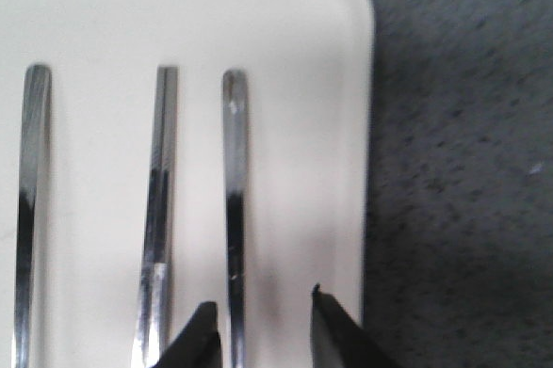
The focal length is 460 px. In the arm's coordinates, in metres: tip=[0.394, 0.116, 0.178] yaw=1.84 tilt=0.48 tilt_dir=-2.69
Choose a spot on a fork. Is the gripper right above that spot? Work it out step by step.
Fork: at (37, 91)
Where the gripper would land: (284, 306)
Offset right in the picture ~ -0.096 m
Offset up in the picture ~ 0.087 m
Picture right, in the arm's axes = (cos(yaw), sin(yaw)) = (cos(1.84), sin(1.84)) = (-0.266, 0.964)
Picture up, in the arm's axes = (-sin(yaw), cos(yaw)) = (-0.964, -0.266)
Move = offset right * picture right + offset up * picture up = -0.096 * (-0.266, 0.964) + 0.087 * (-0.964, -0.266) = (-0.058, -0.116) m
New position = tip + move = (0.394, 0.116) + (-0.058, -0.116) = (0.336, 0.000) m
Distance to move = sqrt((-0.058)**2 + (-0.116)**2) = 0.130 m
Lined up (within 0.02 m)? 0.130 >= 0.02, so no
